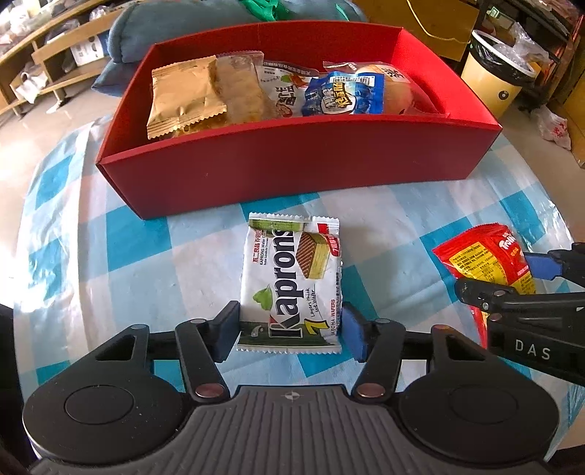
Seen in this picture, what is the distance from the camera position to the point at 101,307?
0.523ft

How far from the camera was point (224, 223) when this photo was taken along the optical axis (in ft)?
0.617

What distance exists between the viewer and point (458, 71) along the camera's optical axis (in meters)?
0.744

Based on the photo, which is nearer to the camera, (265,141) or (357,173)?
(265,141)

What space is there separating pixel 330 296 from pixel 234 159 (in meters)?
0.096

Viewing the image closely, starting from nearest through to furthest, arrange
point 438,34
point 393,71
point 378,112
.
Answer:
point 378,112, point 393,71, point 438,34

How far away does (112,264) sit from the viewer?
17.2cm

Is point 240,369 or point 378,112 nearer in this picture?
point 240,369

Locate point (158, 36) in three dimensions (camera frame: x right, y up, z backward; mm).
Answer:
(-148, 230, -205)

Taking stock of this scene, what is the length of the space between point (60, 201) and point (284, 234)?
0.757 ft

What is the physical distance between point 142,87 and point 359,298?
240 mm

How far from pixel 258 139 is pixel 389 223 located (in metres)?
0.110

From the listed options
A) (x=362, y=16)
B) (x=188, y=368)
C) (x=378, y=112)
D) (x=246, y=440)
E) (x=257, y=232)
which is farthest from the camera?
(x=362, y=16)

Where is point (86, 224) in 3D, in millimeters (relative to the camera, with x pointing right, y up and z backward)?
(-177, 19, -185)

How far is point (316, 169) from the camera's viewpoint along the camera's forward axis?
0.175m

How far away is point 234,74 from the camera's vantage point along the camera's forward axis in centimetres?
16.7

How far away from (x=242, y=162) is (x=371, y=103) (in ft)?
0.372

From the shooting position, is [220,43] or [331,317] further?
[220,43]

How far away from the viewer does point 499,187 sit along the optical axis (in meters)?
0.213

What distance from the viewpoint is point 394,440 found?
0.043 metres

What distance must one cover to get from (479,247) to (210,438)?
19.5 centimetres

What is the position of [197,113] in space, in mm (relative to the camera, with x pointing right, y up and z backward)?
(-57, 81, -144)

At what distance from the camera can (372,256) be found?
7.05 inches
